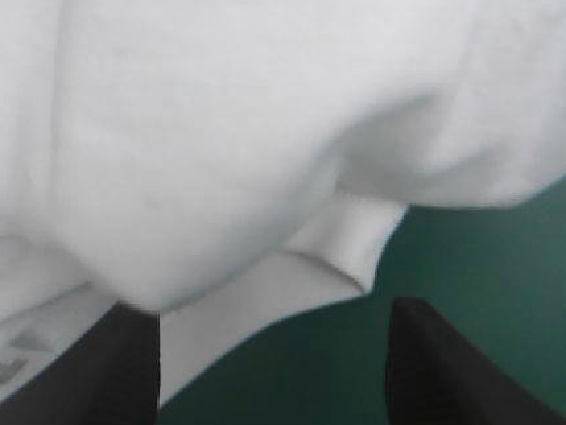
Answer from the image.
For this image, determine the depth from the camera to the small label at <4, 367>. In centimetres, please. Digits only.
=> 15.6
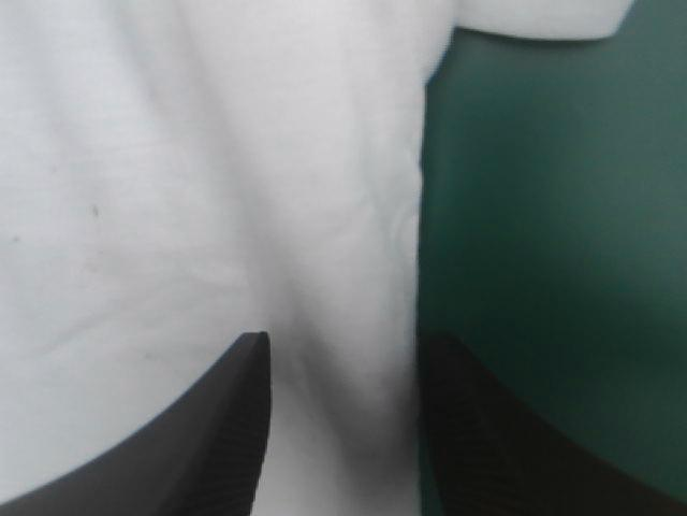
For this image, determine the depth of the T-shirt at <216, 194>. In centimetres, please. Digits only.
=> 12.9
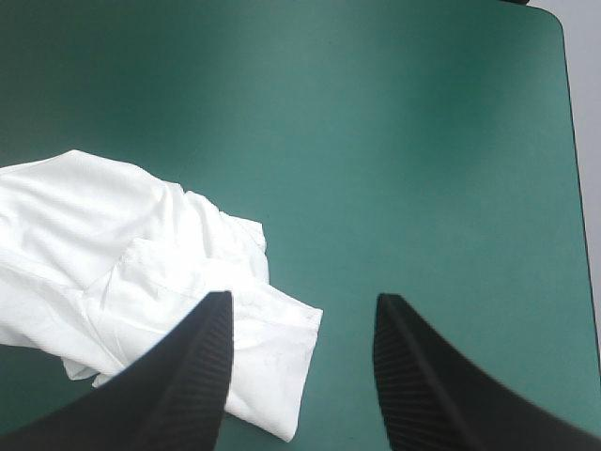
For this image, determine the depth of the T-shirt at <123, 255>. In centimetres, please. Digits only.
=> 42.0
